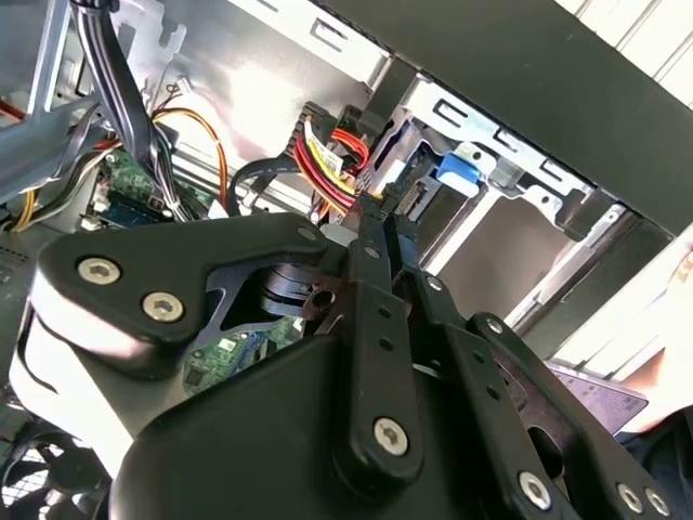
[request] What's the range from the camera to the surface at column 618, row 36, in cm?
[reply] about 28.5 centimetres
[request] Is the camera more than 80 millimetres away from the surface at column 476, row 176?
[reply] yes
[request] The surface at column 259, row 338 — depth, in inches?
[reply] about 14.6 inches
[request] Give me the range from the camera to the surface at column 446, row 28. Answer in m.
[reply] about 0.128 metres
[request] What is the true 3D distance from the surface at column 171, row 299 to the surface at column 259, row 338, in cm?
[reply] about 30.6 centimetres
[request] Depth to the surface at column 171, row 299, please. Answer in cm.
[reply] about 7.3 centimetres
